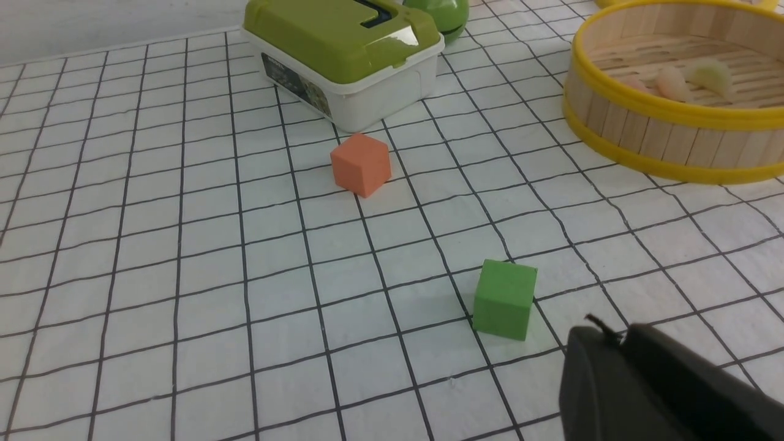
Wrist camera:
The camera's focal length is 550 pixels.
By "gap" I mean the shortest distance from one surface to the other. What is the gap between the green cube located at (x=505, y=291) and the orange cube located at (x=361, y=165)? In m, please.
0.138 m
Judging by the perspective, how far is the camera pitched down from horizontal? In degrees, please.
43 deg
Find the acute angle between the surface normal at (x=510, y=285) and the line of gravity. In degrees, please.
1 deg
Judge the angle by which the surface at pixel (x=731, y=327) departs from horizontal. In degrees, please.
0 deg
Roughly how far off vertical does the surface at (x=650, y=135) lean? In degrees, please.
0 deg
